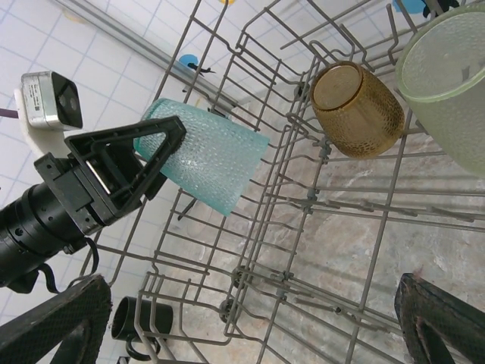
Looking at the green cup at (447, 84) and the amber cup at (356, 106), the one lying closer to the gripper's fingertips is the green cup.
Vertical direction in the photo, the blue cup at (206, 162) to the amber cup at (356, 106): up.
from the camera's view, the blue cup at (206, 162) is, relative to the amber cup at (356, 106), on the left.
